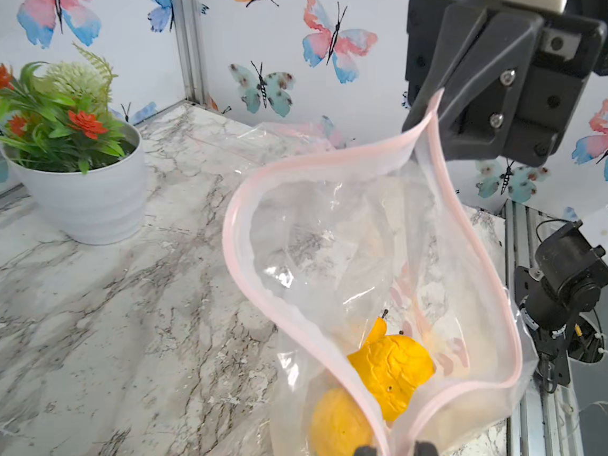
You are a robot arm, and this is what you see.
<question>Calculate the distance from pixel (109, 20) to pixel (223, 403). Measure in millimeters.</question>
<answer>594 mm</answer>
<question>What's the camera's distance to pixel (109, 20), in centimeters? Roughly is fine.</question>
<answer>67 cm</answer>
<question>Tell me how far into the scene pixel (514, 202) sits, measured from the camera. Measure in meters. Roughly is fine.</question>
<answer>0.71 m</answer>
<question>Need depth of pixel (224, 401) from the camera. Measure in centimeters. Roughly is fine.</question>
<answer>38 cm</answer>
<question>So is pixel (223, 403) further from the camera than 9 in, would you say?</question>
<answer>yes</answer>
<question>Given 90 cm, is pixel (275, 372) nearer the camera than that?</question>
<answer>yes</answer>
